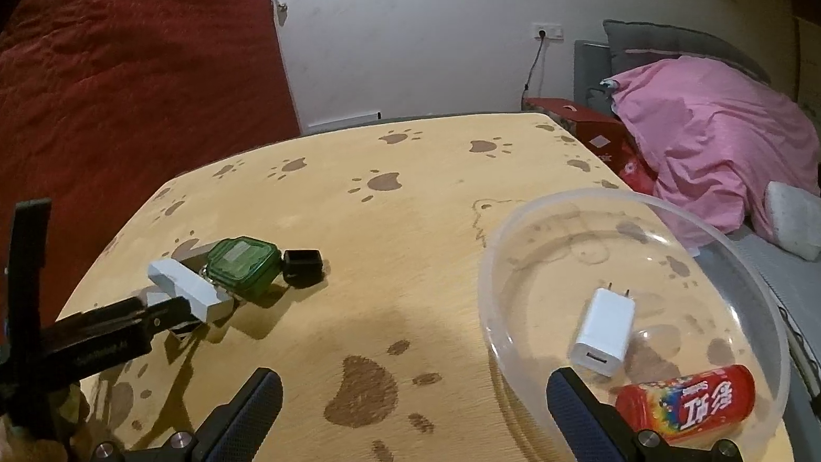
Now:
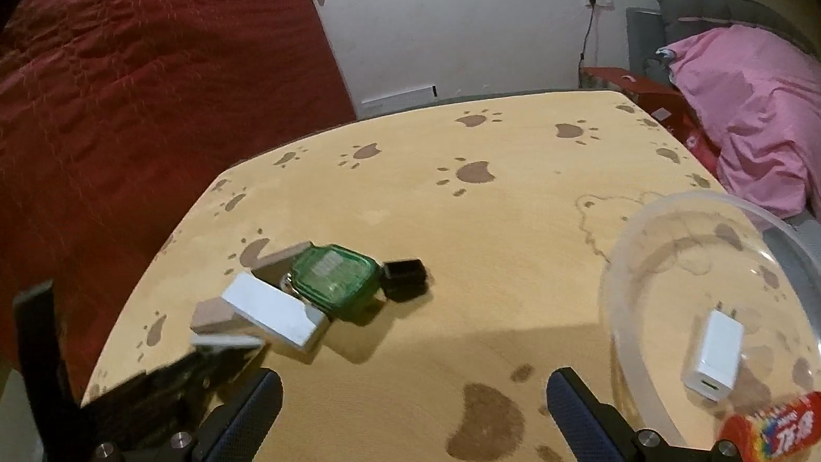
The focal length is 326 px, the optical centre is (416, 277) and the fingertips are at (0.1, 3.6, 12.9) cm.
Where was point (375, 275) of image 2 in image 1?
[275, 259]
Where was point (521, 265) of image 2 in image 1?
[411, 258]
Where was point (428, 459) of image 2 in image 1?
[306, 423]
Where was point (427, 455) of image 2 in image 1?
[306, 420]
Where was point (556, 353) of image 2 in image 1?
[432, 330]
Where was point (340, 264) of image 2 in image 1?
[246, 250]
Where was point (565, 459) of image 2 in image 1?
[436, 427]
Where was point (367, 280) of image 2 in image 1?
[267, 262]
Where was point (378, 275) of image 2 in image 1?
[278, 259]
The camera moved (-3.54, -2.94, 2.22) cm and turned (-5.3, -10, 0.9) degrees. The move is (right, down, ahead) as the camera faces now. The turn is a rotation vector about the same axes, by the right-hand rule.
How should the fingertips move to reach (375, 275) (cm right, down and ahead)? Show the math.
Same point in image 1: (275, 259)
Lens distortion: small
Corrected for the turn = (275, 259) rotated by (5.3, 10, -0.9) degrees = (337, 232)
Disparity in y = 232 - 275 = -43 px
Pixels from centre = 232 - 277 = -45 px
Depth = (focal length * move down - pixels from centre * move ahead) / disparity = (326 * (-2.94) - (-45) * 2.22) / (-43) = (-958.44 - (-99.9)) / (-43) = -858.54 / (-43) = 20.0 cm
Right of the camera = (x - centre x) * depth / focal length = (375 - 416) * 20.0 / 326 = -2.5 cm
Down from the camera = (y - centre y) * depth / focal length = (275 - 277) * 20.0 / 326 = -0.1 cm
Offset = (right, down, depth) - fingertips = (-2.5, -0.1, 20.0) - (0.1, 3.6, 12.9) = (-2.6, -3.7, 7.1) cm
Between the fingers? no
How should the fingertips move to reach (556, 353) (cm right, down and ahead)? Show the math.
Same point in image 1: (432, 330)
Lens distortion: too large to triangulate
Depth by eye ≈ 17.0 cm
Right of the camera ≈ 8.0 cm
Down from the camera ≈ 4.3 cm
Offset = (right, down, depth) - fingertips = (8.0, 4.3, 17.0) - (0.1, 3.6, 12.9) = (7.9, 0.7, 4.1) cm
Between the fingers? no
